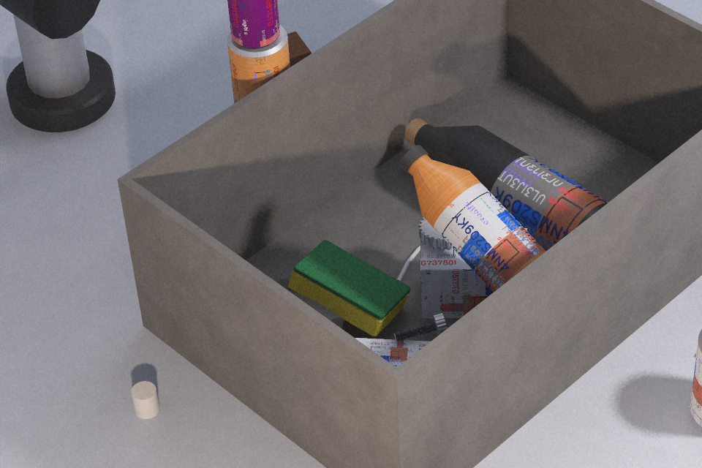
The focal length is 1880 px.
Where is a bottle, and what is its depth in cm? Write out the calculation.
Location: (470, 219)
Edges: (440, 235), (488, 190)
Apparent span = √((488 - 440)² + (235 - 190)²) = 66 px
Real span ≈ 6.7 cm
Depth = focal length · real span / apparent span = 1880 · 6.7 / 66 = 190.8 cm
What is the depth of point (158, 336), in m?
2.063
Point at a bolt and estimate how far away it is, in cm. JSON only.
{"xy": [425, 329], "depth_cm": 194.8}
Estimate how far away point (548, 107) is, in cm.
231.0
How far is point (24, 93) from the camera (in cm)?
232.4
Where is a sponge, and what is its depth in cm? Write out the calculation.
Location: (349, 287)
Edges: (301, 260), (396, 314)
Apparent span = √((396 - 301)² + (314 - 260)²) = 109 px
Real span ≈ 11.9 cm
Depth = focal length · real span / apparent span = 1880 · 11.9 / 109 = 205.2 cm
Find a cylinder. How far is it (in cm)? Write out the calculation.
Location: (145, 400)
Edges: (142, 382), (148, 418)
Apparent span = √((148 - 142)² + (418 - 382)²) = 36 px
Real span ≈ 3.9 cm
Depth = focal length · real span / apparent span = 1880 · 3.9 / 36 = 203.7 cm
